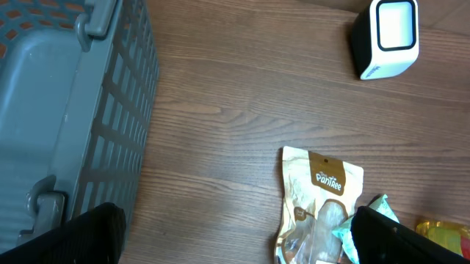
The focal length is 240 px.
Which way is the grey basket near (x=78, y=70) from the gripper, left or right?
left
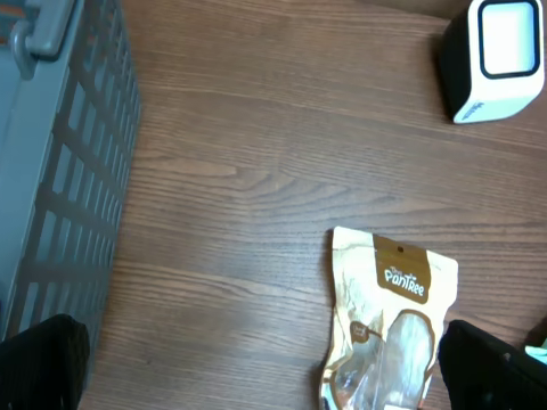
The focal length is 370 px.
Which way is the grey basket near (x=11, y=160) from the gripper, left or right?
left
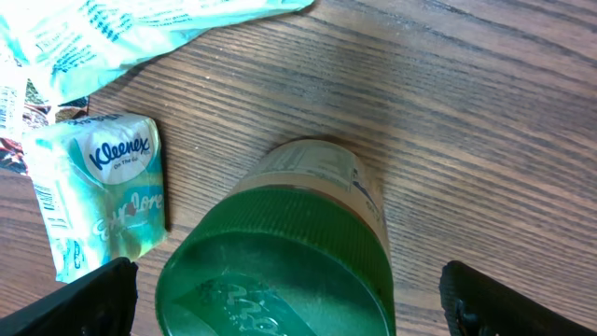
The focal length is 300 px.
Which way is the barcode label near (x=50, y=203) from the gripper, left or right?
left
